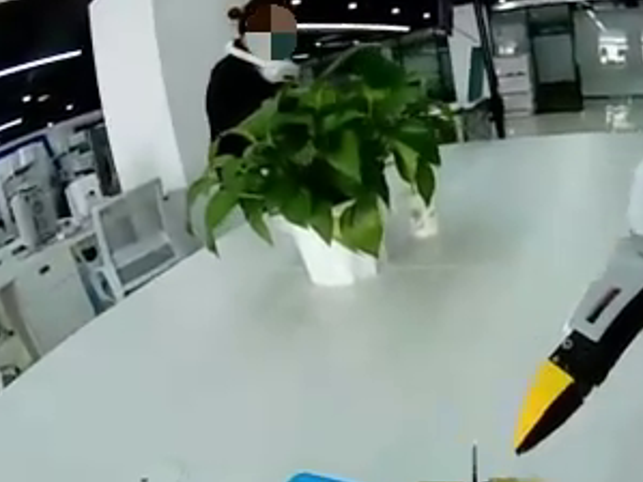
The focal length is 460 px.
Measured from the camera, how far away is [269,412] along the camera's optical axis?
448mm

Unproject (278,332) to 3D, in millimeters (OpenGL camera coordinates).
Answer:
(-61, -120, -609)

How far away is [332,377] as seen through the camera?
0.473 metres

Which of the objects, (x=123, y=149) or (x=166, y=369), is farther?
(x=123, y=149)

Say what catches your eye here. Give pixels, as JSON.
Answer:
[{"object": "tweezers", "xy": [474, 472]}]

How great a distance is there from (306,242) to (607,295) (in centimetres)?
52.8

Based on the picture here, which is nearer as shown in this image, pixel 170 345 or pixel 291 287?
pixel 170 345

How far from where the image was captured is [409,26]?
5.321 meters

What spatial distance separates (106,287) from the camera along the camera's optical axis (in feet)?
7.894

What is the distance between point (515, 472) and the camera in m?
0.278

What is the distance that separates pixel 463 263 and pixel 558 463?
0.408 meters

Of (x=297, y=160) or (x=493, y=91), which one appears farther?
(x=493, y=91)

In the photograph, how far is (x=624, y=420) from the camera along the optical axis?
0.277 metres

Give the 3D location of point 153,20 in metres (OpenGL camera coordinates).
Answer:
(-1.269, 1.478, -2.746)

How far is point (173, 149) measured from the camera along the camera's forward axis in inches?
118.27

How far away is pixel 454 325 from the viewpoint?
0.499 meters

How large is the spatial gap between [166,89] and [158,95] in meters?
0.093

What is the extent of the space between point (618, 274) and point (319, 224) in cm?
41.3
